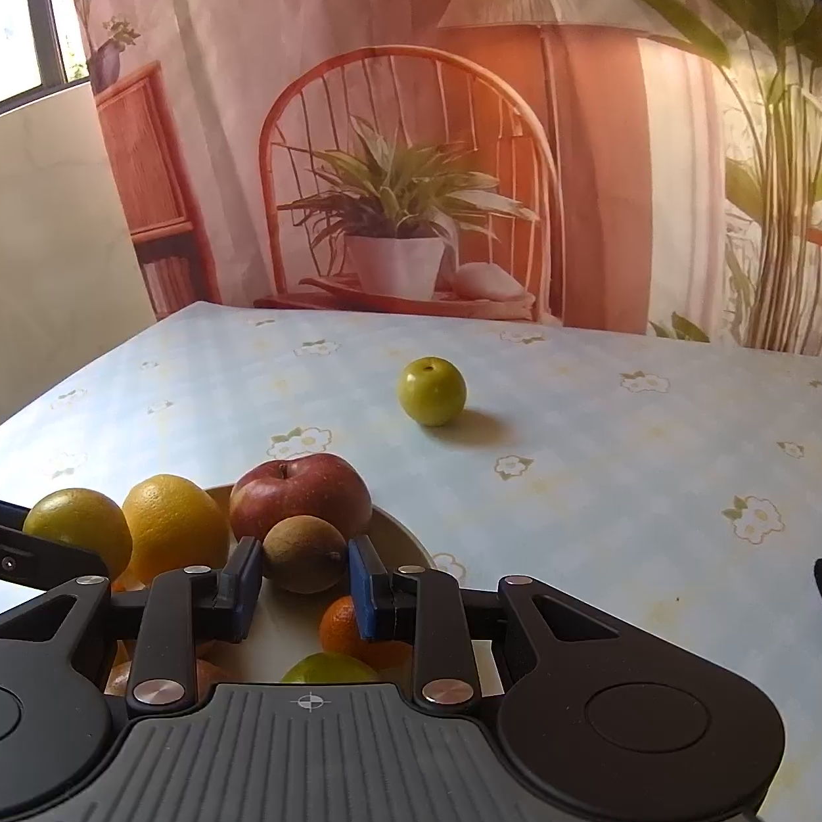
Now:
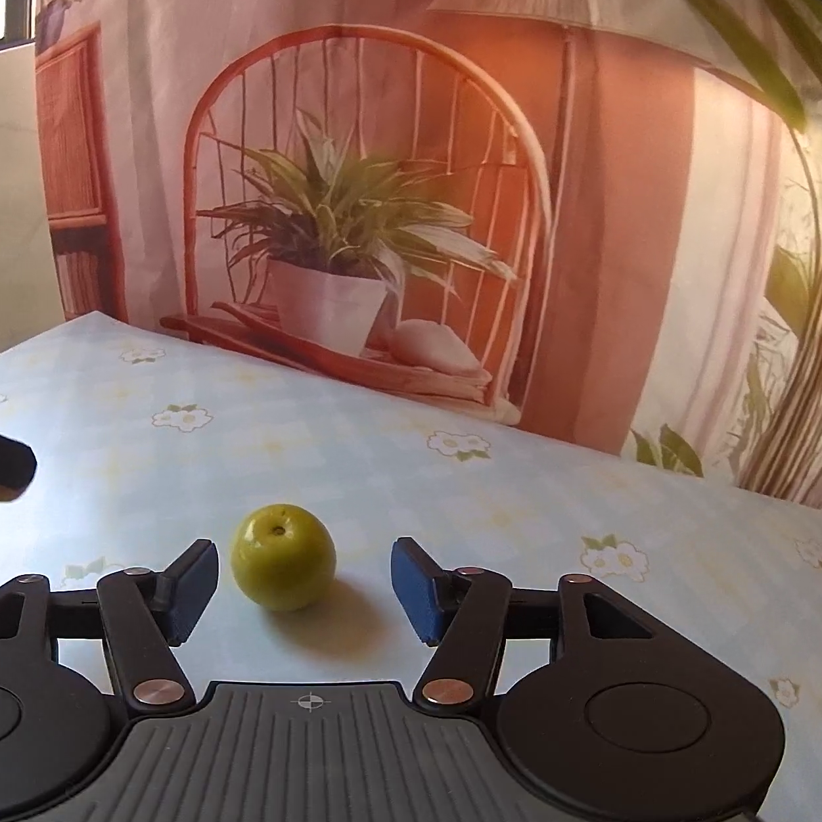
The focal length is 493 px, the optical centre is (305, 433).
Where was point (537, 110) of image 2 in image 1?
[530, 92]
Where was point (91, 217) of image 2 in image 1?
[177, 226]
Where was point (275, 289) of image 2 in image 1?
[354, 259]
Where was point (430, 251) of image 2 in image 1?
[472, 209]
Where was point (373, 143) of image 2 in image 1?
[415, 134]
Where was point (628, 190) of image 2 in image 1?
[607, 140]
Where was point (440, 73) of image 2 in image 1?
[455, 75]
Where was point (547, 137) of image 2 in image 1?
[541, 111]
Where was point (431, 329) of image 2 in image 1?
[483, 268]
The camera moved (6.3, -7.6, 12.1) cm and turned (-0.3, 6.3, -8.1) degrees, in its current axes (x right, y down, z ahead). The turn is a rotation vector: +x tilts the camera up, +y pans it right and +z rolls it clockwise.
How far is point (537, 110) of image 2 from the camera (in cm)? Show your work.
Match in image 1: (530, 92)
Lens distortion: too large to triangulate
Depth ≈ 29.5 cm
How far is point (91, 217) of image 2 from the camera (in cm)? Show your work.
Match in image 1: (177, 226)
Lens distortion: too large to triangulate
Depth ≈ 61.2 cm
